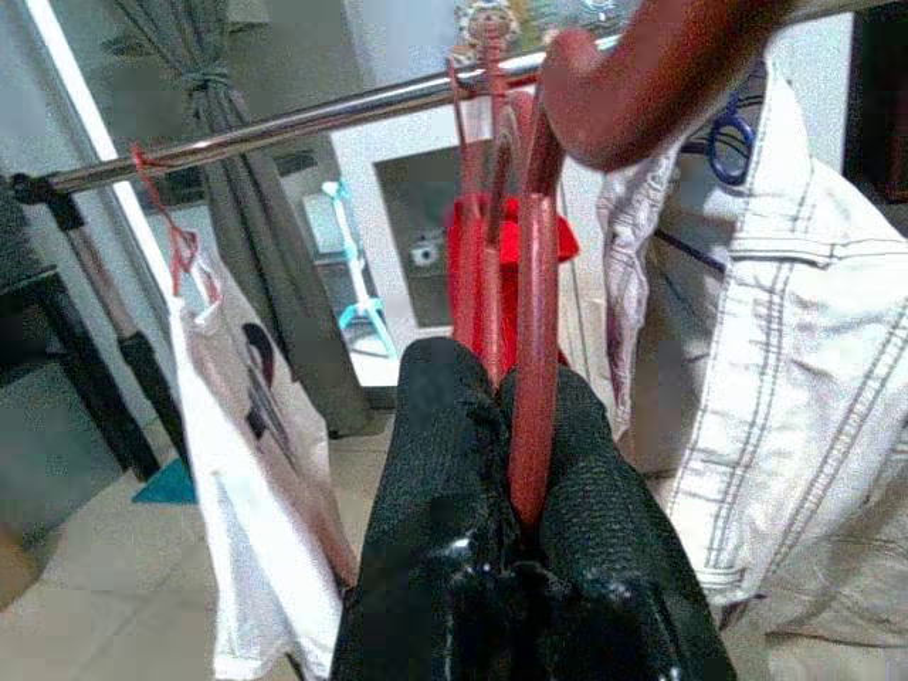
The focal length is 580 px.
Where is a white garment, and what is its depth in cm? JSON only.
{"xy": [253, 426], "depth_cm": 46.1}
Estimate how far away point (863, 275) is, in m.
0.268
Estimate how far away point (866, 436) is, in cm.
27.7
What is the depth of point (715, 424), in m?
0.316
